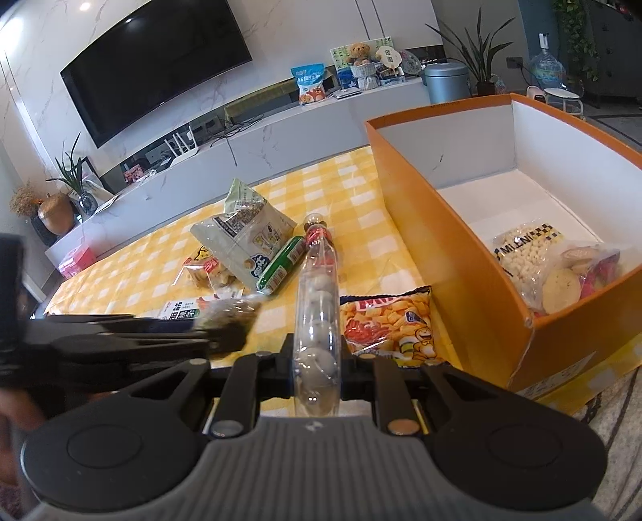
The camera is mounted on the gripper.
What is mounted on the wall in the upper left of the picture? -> A black flat-screen TV
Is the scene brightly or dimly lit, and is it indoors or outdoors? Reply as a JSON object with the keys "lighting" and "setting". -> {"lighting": "bright", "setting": "indoors"}
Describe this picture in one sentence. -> A black gripper is held over a table with a yellow checked cloth, where packaged snacks lie beside an open box in a living room.
What depth would a depth sensor at the camera report for the low cabinet located at <280, 132>? Answer in a sentence. -> The estimated depth of the low cabinet located at <280, 132> from the camera is 153.5cm.
Please report the distance between the lens and the orange snack bag located at <392, 324>. Answer in a sentence. -> The photo places the orange snack bag located at <392, 324> at a depth of 20.5cm.
Report the depth value at point <151, 247>. Tell me briefly. -> The z-distance from the camera to point <151, 247> is 54.0cm.
Taking 57cm as the threshold, is the TV located at <155, 63> beyond it from the camera? -> yes
